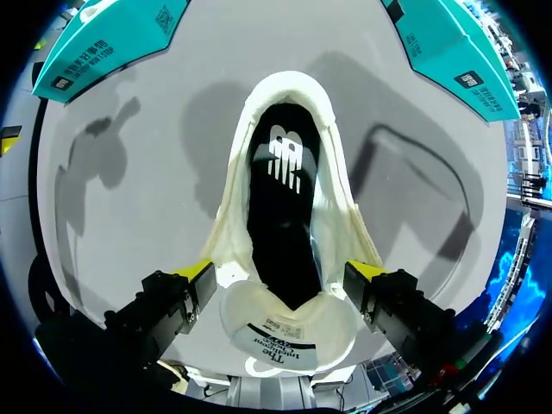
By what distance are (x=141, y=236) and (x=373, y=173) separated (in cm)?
32.5

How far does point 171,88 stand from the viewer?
0.589 feet

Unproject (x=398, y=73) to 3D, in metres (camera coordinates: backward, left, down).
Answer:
(-0.191, -0.187, -0.197)

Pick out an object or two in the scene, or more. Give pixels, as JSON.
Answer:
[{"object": "black insole", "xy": [284, 198]}]

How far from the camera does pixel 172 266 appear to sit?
208 millimetres

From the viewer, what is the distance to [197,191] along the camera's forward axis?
0.652ft

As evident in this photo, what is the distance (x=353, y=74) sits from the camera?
19.0cm

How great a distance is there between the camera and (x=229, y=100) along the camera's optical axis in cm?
18.8

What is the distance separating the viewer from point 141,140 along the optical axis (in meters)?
0.185

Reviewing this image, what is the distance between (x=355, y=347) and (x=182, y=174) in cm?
41.5

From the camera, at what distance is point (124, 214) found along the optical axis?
195mm

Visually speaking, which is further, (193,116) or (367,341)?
(367,341)

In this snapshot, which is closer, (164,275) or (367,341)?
(164,275)

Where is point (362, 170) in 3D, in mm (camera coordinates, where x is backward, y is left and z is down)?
(-206, -101, -35)

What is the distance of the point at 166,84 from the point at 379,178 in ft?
1.023

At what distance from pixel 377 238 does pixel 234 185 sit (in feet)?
0.656

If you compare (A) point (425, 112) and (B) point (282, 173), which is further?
(A) point (425, 112)

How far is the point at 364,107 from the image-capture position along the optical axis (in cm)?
19.6
